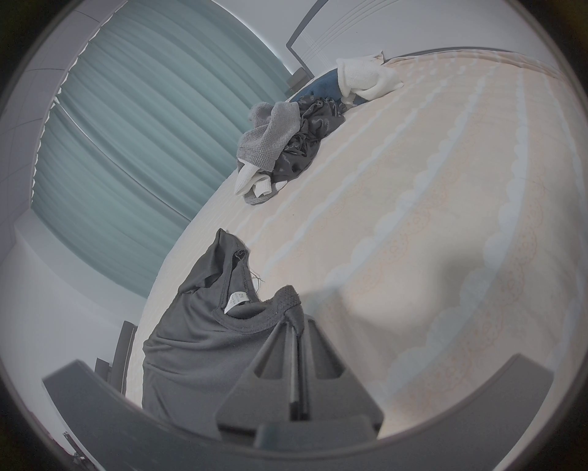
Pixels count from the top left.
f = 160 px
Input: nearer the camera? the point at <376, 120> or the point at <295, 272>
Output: point at <295, 272>
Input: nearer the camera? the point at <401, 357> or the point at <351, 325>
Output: point at <401, 357>
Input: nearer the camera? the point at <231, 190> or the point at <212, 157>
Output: point at <231, 190>
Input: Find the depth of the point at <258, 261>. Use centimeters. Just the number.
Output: 20.2
